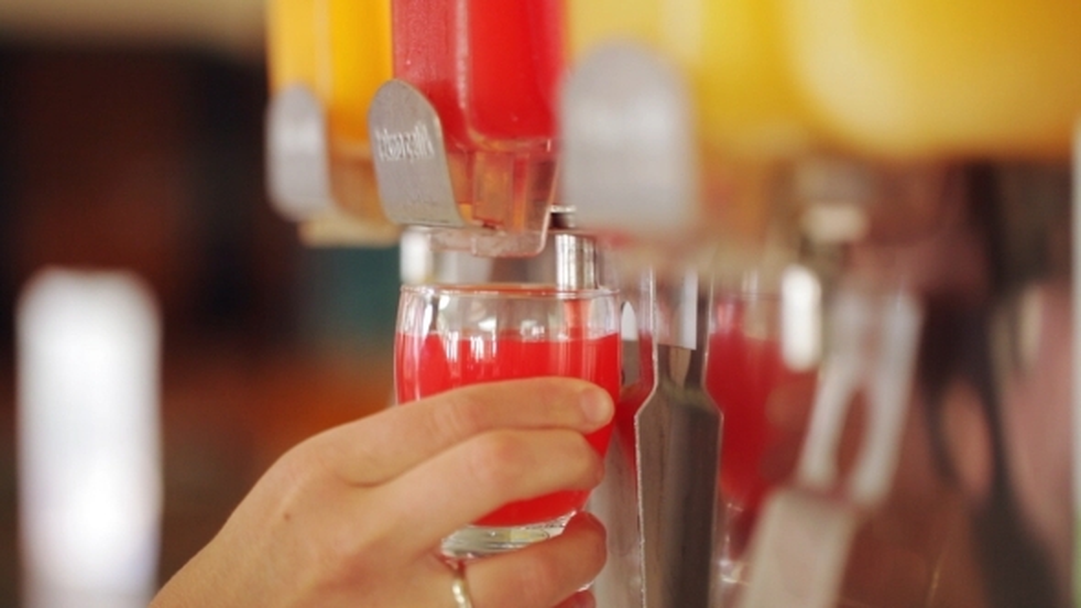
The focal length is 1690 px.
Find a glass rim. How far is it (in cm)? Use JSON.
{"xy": [510, 292], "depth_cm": 54.4}
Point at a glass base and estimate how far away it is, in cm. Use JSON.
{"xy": [499, 537], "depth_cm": 51.5}
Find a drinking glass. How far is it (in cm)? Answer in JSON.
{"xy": [508, 354], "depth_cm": 53.0}
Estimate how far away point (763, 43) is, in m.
0.373
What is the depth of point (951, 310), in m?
0.404
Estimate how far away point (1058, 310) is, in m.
0.385
